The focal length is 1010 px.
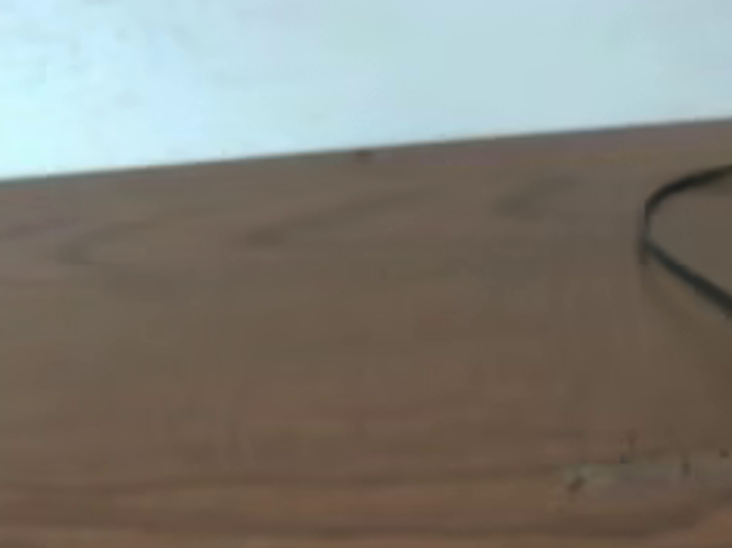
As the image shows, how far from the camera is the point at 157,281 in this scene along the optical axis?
0.509 m

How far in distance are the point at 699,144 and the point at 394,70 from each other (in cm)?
17.8

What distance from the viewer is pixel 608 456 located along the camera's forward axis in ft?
1.148

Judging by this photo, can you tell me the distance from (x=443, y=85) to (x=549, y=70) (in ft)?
0.202

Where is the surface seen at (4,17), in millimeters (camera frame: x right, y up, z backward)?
(-204, 146, -599)

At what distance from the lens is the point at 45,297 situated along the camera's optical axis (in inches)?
20.16

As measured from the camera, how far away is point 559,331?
42.1 cm

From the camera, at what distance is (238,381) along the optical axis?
0.423 meters

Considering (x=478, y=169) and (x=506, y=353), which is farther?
(x=478, y=169)

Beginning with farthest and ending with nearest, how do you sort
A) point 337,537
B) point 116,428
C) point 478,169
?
point 478,169
point 116,428
point 337,537

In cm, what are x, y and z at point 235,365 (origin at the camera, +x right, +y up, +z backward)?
(-5.5, -3.9, -43.5)

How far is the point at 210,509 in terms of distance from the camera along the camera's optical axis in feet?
1.173

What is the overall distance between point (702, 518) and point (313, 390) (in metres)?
0.163

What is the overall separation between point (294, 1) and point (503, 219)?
0.580 feet

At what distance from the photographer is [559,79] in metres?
0.582

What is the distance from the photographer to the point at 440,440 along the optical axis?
1.216 feet

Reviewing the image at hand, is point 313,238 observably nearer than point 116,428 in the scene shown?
No

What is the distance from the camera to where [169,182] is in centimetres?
61.0

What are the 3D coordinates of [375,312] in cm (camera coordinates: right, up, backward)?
(0.5, -1.8, -45.4)

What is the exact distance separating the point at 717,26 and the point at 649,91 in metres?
0.051

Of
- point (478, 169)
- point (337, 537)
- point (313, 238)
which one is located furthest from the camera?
point (478, 169)

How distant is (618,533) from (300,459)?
0.120m

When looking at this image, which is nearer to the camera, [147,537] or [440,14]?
[147,537]
